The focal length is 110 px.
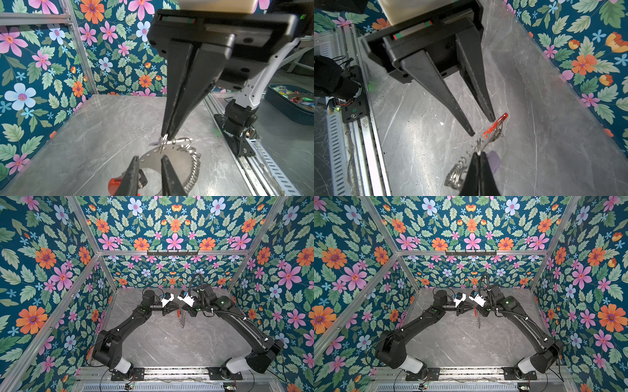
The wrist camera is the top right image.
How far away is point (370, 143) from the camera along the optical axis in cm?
34.5

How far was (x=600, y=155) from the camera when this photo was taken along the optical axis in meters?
0.38

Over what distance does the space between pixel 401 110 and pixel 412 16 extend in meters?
0.38

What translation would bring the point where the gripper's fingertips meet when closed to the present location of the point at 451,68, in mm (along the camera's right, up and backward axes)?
(-31, 79, -36)

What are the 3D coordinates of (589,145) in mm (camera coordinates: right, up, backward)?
(392, -170, -391)

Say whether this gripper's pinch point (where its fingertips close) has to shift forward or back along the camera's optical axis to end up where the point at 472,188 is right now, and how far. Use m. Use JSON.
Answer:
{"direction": "back", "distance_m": 0.035}

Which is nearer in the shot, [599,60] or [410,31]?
[410,31]

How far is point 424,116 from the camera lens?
0.38m

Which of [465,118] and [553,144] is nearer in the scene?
[465,118]

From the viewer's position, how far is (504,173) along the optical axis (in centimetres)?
34.4

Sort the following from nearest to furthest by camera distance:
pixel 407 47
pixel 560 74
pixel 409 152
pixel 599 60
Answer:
pixel 407 47, pixel 409 152, pixel 599 60, pixel 560 74

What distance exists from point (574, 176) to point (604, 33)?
17.06 inches

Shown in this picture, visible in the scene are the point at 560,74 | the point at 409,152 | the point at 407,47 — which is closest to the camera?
the point at 407,47

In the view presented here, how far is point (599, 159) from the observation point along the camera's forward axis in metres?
0.38

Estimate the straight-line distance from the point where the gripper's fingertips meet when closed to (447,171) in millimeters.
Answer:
310

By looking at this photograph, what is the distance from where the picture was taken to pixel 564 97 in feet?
1.46

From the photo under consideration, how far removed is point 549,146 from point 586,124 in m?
0.18

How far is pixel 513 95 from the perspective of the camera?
0.43m

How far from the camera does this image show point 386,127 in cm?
36.2

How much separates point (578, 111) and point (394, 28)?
582 mm

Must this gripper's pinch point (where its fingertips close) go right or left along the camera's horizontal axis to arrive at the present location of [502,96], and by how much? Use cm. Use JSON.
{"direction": "right", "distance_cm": 9.3}

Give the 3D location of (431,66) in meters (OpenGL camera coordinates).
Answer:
(-0.036, 0.021, -0.084)

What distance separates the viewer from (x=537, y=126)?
0.40 m

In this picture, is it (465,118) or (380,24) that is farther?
(380,24)

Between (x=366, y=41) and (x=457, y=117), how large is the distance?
8.3cm

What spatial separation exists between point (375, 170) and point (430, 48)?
0.43 metres

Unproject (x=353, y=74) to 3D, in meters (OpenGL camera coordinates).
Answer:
(-0.457, 0.069, -0.401)
